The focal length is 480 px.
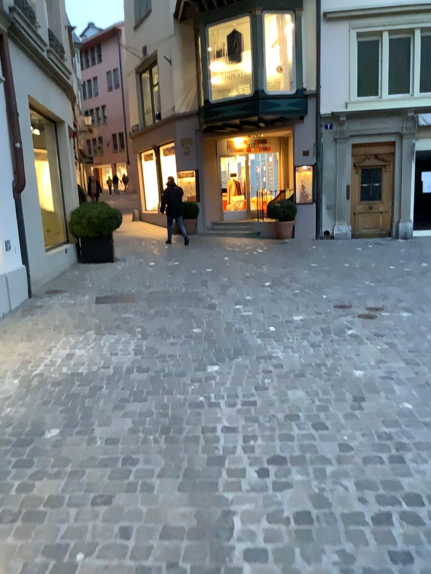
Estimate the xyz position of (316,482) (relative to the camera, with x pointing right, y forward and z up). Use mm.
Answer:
(454, 2117, -897)

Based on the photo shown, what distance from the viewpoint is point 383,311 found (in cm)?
492

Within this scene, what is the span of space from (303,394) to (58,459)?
4.91ft

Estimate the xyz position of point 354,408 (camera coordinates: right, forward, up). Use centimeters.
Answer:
(83, 281, -75)

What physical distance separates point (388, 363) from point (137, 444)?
2.01m

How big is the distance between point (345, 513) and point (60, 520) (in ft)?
3.75

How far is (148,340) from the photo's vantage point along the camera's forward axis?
13.6ft

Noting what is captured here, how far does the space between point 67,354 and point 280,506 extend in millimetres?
2415

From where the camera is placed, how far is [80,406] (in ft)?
9.57

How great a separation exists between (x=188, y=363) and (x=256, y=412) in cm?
95

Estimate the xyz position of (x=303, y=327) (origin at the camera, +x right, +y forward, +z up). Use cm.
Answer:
(83, 448, -44)

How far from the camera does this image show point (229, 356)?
3740mm

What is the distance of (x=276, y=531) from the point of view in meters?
1.82

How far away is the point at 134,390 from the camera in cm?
314

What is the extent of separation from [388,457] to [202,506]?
3.11 feet

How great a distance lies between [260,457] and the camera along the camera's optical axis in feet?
7.64

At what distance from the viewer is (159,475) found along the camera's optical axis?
2.20 m

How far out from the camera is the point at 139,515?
1930mm
